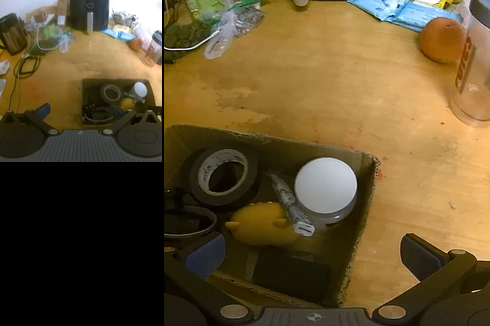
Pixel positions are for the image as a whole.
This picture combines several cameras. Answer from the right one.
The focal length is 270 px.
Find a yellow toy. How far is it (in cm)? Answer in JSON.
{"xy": [263, 225], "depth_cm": 23.2}
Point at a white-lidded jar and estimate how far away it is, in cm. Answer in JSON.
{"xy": [326, 191], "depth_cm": 22.6}
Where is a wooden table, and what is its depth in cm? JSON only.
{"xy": [334, 82], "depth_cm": 38.5}
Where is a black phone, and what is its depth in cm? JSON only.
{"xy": [292, 275], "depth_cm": 23.5}
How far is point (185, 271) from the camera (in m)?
0.073
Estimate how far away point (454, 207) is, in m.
0.273
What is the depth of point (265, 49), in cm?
44.6
